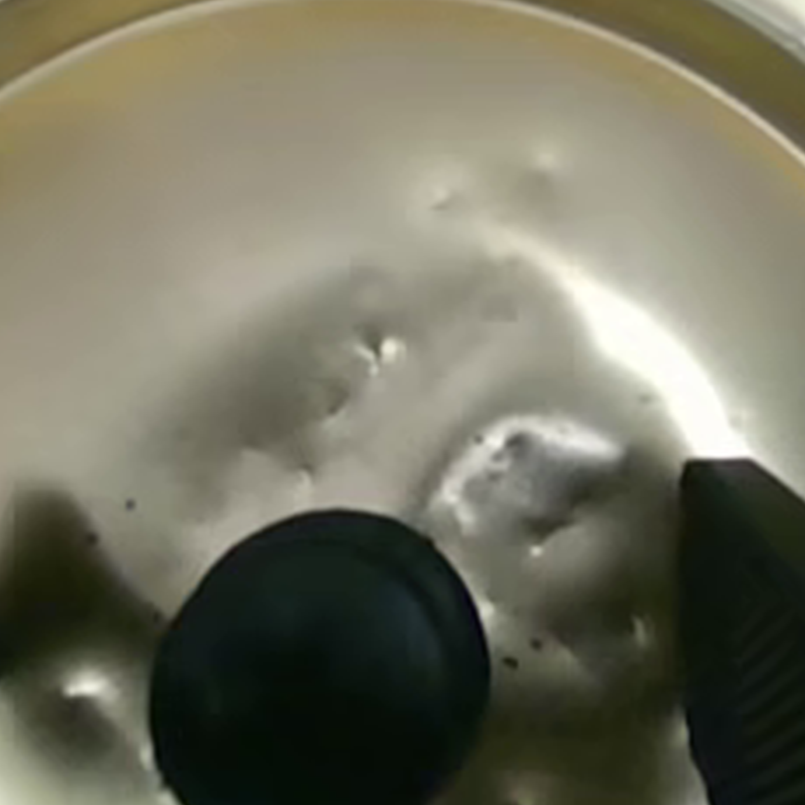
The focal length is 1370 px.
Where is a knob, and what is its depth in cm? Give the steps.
Position in the image: (320, 684)
Edge pixels: (205, 574), (430, 800)
Size in the image = sqrt((430 - 205)^2 + (800 - 574)^2) = 319 px
Actual size: about 2.4 cm
Distance from the camera = focal length * actual size / size in the image = 1370 * 2.4 / 319 = 10.3 cm
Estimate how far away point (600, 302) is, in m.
0.133
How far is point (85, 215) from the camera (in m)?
0.137
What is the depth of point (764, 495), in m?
0.111
